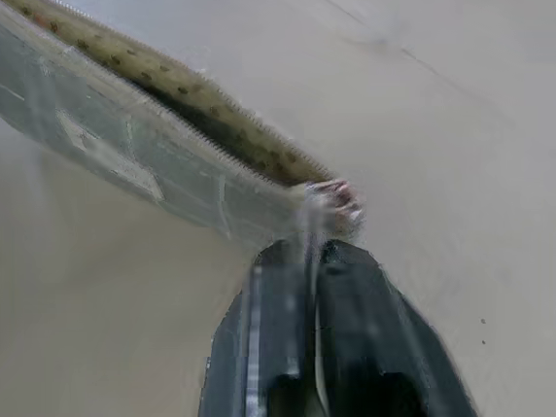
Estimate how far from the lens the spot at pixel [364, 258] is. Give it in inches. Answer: 3.1 inches
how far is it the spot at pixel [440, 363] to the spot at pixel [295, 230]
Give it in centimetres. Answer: 4.1 centimetres
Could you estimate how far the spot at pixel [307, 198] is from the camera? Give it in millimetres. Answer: 90 millimetres
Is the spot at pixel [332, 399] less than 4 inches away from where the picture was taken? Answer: yes
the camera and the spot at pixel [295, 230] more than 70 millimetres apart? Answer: yes
